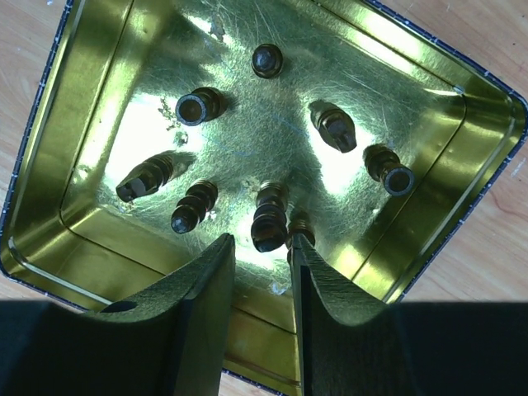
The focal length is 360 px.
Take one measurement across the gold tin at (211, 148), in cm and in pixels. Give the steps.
Physical size ≈ 16.9 cm
Endpoints: (43, 77), (442, 245)
Size in pixels = √((442 − 43)² + (245 − 77)²) = 433 px
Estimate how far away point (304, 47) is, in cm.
17.0
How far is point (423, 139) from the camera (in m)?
0.183
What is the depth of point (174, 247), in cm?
21.1
